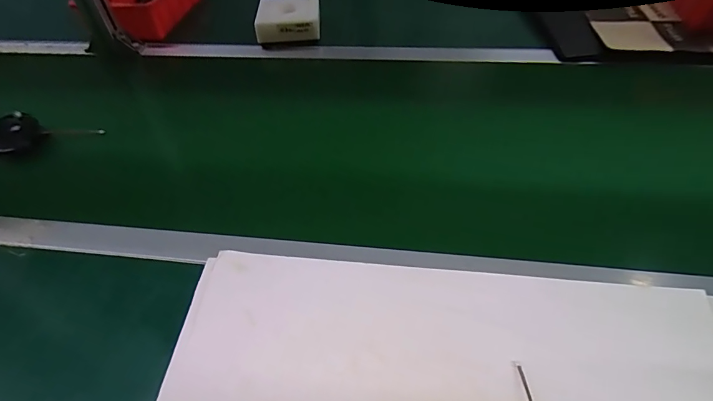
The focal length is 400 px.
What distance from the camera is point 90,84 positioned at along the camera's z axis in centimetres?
74.9

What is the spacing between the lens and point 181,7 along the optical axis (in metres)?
0.813

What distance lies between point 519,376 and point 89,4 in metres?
0.858

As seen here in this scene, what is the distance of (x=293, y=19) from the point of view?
2.437 feet

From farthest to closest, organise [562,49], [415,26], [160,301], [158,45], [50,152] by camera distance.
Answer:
[415,26] > [158,45] > [562,49] > [50,152] > [160,301]

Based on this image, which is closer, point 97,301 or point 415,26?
point 97,301

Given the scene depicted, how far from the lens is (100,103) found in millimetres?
746

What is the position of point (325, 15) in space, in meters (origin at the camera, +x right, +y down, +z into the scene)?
(-0.167, -0.956, 2.088)

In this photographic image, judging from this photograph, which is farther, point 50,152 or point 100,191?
point 100,191

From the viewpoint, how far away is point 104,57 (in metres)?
0.761

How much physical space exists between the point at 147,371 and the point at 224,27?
6.886ft

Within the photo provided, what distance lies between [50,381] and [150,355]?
0.093m

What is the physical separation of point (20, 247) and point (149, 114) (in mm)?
395

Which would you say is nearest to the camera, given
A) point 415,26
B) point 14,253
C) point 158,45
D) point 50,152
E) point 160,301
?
point 160,301

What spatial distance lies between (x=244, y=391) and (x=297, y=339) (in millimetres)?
64

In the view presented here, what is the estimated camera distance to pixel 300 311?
0.391 metres

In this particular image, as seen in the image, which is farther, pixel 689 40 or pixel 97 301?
pixel 689 40

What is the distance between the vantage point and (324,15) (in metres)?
2.086

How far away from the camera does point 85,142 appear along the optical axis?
672 mm

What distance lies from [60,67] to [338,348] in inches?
30.80

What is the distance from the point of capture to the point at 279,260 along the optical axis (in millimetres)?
429

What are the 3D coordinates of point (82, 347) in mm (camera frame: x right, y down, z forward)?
(-266, 142, 373)

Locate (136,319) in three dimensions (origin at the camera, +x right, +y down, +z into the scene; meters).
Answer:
(-0.220, 0.119, 0.387)
